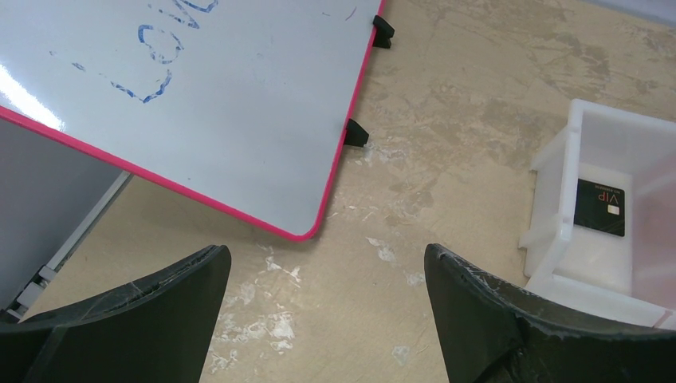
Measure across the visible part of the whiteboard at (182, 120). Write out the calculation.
Real size ≈ 25.8 cm
Edge pixels: (8, 120), (345, 120)
Size in the image = 345 − 8 = 337 px
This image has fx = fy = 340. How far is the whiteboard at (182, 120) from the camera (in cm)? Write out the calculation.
Depth = focal length × real size ÷ size in the image = 340 × 25.8 ÷ 337 = 26.0 cm
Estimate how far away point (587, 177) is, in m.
0.364
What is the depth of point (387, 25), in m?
0.413
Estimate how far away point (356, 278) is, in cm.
33.2
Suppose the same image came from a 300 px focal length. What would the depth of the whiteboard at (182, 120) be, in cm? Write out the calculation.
Depth = focal length × real size ÷ size in the image = 300 × 25.8 ÷ 337 = 23.0 cm
